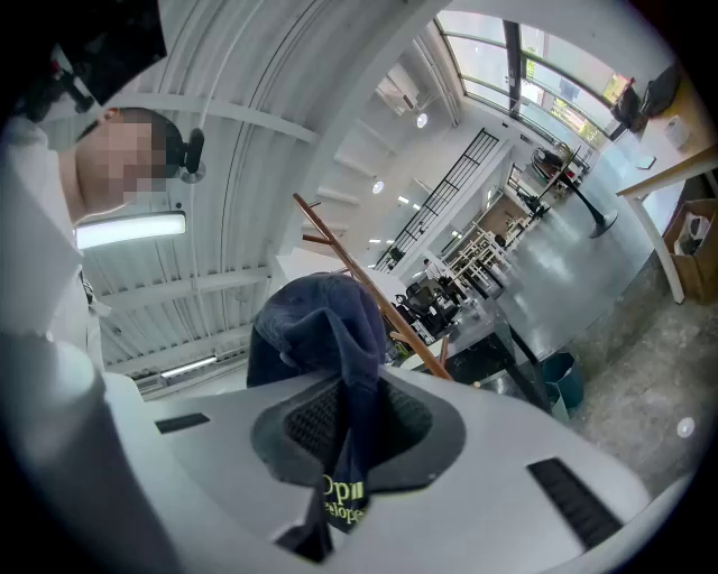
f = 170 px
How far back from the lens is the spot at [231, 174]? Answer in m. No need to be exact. about 1.28 m
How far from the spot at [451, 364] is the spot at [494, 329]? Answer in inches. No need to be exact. about 9 in
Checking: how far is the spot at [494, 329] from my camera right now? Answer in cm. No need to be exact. about 52 cm
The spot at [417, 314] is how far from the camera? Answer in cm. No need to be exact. about 246 cm
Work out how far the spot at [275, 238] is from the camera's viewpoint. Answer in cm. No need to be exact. about 211 cm
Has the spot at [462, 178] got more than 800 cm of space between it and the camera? no
